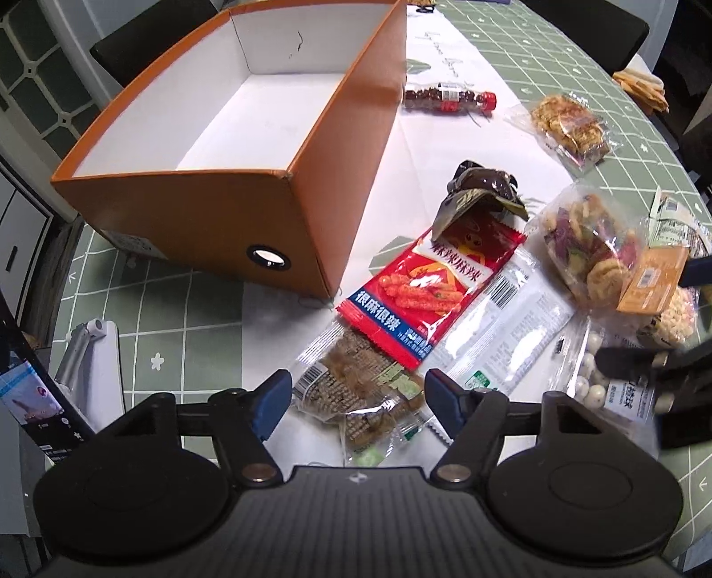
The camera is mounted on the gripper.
Query: I'm wondering whether the red snack packet is less wide than 30 millimetres.
1) No
2) Yes
Result: 1
Query: Given the red snack packet and the orange box seen at (240, 151), return the one closer to the camera.
1) the red snack packet
2) the orange box
Result: 1
